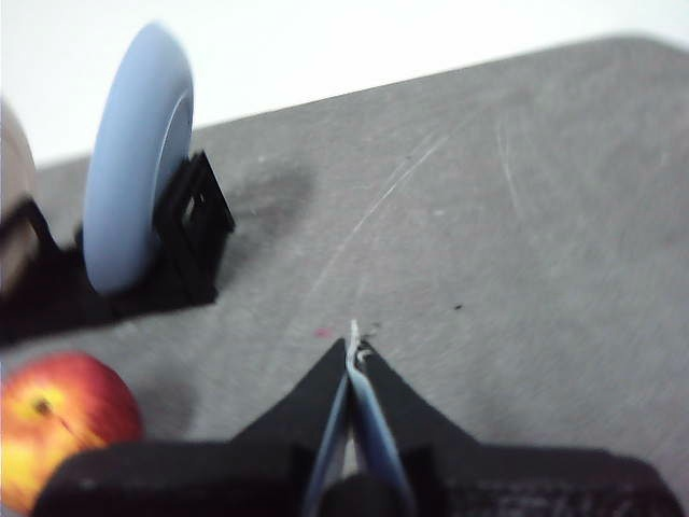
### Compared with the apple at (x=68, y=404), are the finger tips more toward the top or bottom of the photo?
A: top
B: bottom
A: top

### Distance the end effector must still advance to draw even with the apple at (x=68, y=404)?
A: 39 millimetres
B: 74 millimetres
B: 74 millimetres

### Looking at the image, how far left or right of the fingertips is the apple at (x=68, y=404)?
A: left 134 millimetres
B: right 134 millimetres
A: left 134 millimetres

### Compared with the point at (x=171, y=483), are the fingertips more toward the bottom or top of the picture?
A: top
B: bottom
A: top

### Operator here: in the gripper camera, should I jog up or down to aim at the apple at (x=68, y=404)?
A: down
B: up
A: down

